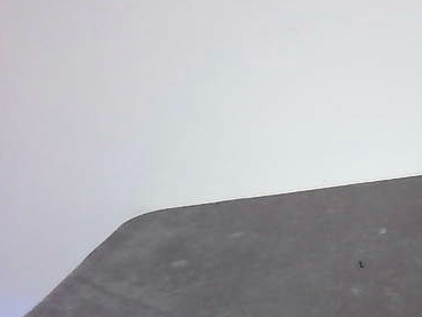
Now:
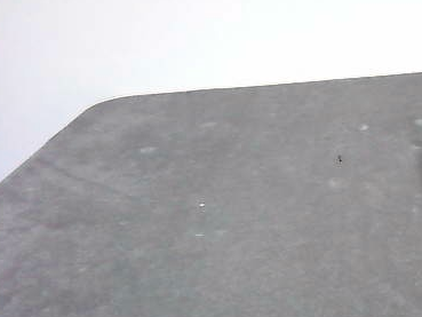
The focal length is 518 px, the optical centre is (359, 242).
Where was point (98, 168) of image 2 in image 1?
[134, 284]
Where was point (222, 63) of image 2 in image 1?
[248, 176]
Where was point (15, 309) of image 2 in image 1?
out of view
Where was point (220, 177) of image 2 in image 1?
[247, 289]
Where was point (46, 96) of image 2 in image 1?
[86, 214]
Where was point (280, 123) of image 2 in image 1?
[303, 230]
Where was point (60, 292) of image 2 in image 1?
out of view
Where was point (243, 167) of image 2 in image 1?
[268, 277]
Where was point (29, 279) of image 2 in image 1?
out of view
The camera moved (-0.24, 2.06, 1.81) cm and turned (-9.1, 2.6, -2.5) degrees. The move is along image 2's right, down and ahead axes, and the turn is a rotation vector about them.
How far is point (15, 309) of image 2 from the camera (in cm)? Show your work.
Match in image 1: out of view, so can't triangulate
Estimated depth ≈ 34.7 cm
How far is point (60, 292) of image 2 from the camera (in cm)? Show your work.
Match in image 1: out of view, so can't triangulate
Estimated depth ≈ 36.0 cm
